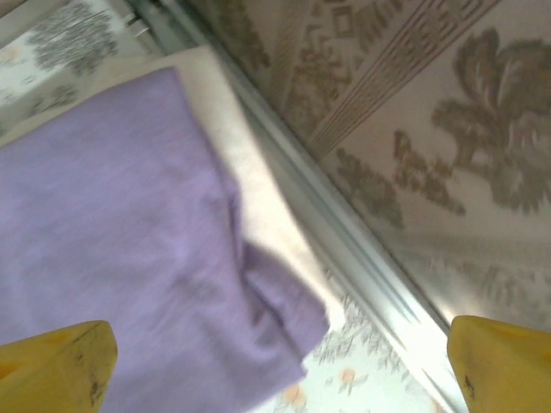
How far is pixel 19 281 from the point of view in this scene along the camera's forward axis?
0.606 ft

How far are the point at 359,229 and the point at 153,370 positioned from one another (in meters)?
0.168

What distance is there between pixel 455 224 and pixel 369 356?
13.8 cm

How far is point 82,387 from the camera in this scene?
0.079m

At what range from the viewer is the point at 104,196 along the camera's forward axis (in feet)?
0.614

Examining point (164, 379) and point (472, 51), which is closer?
point (472, 51)

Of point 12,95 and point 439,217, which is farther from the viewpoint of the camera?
point 12,95

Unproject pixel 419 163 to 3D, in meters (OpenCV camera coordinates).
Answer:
(0.061, -0.018, 0.143)

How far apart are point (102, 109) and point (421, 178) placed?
16.9cm

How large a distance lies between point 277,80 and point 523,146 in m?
0.163

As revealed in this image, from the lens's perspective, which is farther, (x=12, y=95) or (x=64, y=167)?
(x=12, y=95)

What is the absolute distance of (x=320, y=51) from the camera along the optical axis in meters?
0.151

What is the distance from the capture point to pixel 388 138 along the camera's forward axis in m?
0.151

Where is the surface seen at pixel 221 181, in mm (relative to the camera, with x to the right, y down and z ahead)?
(-34, -15, 201)

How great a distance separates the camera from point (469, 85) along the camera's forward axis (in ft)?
0.308

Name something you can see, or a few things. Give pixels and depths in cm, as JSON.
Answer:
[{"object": "white shirt", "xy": [250, 163], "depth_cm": 21.6}]

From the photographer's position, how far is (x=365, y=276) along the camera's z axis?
25.0 centimetres

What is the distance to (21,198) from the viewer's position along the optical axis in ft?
0.608
